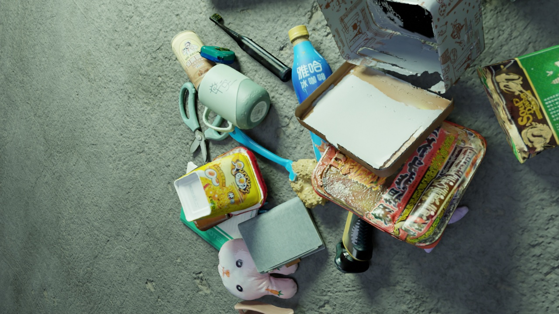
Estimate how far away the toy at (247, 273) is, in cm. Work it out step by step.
Edge pixels: (218, 255), (297, 291)
Real span across the view ~ 16.4 cm
Span in pixels = sqrt((297 - 218)**2 + (291 - 255)**2) = 87 px
Focal length ~ 400 px
Distance from the camera = focal length * real span / span in pixels = 400 * 16.4 / 87 = 75.4 cm
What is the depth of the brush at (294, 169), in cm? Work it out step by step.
Edge pixels: (237, 128), (320, 204)
Real span across the view ~ 19.7 cm
Span in pixels = sqrt((320 - 237)**2 + (204 - 128)**2) = 113 px
Distance from the camera = focal length * real span / span in pixels = 400 * 19.7 / 113 = 69.7 cm
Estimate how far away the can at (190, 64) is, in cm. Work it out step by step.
Edge pixels: (176, 34), (202, 78)
Real span across the view ~ 9.9 cm
Span in pixels = sqrt((202 - 176)**2 + (78 - 34)**2) = 51 px
Distance from the camera = focal length * real span / span in pixels = 400 * 9.9 / 51 = 77.6 cm
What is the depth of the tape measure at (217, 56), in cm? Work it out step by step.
Edge pixels: (200, 51), (235, 58)
Real span across the view ~ 6.6 cm
Span in pixels = sqrt((235 - 200)**2 + (58 - 51)**2) = 36 px
Distance from the camera = focal length * real span / span in pixels = 400 * 6.6 / 36 = 73.3 cm
